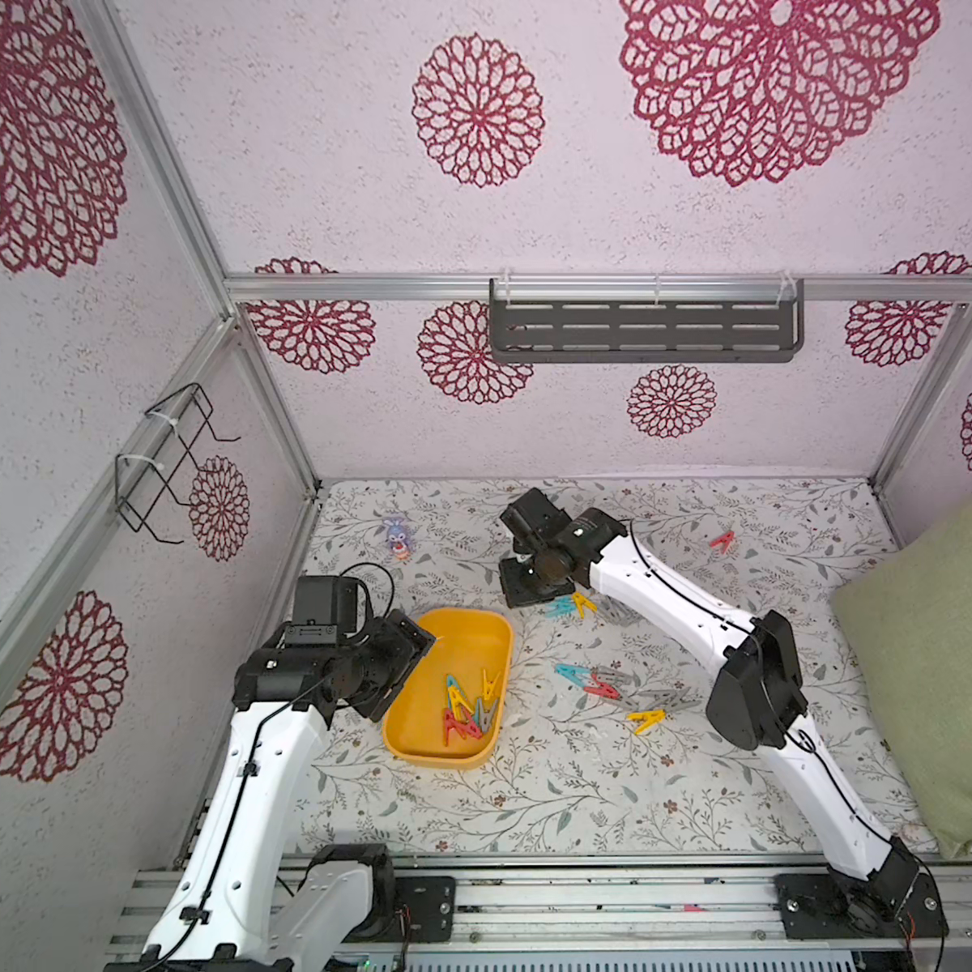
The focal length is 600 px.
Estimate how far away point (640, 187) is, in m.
0.86
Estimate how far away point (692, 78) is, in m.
0.76
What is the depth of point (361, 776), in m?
0.86
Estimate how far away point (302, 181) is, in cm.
84.6
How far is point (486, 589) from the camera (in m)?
1.07
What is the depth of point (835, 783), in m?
0.64
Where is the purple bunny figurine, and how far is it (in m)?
(397, 539), 1.099 m
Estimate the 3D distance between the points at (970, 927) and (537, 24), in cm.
121.2
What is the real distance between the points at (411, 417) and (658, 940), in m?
0.94
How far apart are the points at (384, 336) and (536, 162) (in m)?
0.38
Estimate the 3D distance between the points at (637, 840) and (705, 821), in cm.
9.9
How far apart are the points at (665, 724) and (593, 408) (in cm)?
59.3
